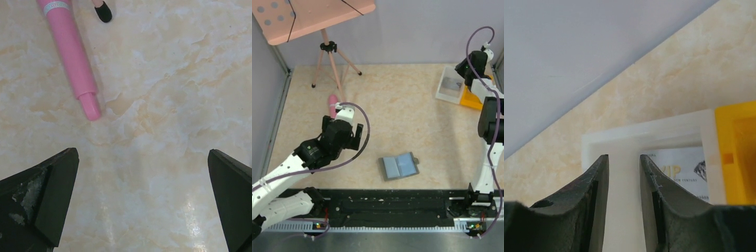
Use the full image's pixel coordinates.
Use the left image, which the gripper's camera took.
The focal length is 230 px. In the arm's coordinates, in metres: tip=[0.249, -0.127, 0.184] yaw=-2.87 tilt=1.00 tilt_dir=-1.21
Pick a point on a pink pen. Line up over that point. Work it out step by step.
Pink pen: pixel (72, 58)
Spot straight below the gripper: (159, 155)
Gap right in the picture ≈ -0.117 m
Gap up in the picture ≈ 0.134 m
Picture right, in the arm's axes = (cos(yaw), sin(yaw)) = (cos(-2.87), sin(-2.87)) = (-0.963, -0.268)
Picture up, in the arm's axes = (-sin(yaw), cos(yaw)) = (0.268, -0.963)
Move = gap right × picture right + gap up × picture up = -0.117 × (-0.963, -0.268) + 0.134 × (0.268, -0.963) = (0.149, -0.098) m
Target = tip + move = (0.249, -0.127) + (0.149, -0.098) = (0.398, -0.225) m
Length of the move = √(0.149² + (-0.098)²) = 0.178 m
Already lined up (within 0.02 m)? 0.178 ≥ 0.02, so no
